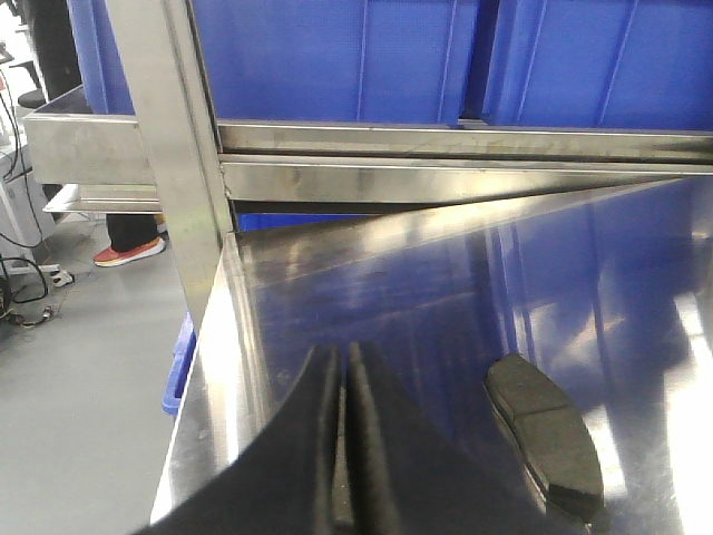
measured depth of the point at (105, 404): 1454 mm
depth at the point at (577, 106): 638 mm
the point at (330, 44) / the point at (79, 288) distance: 1722 mm
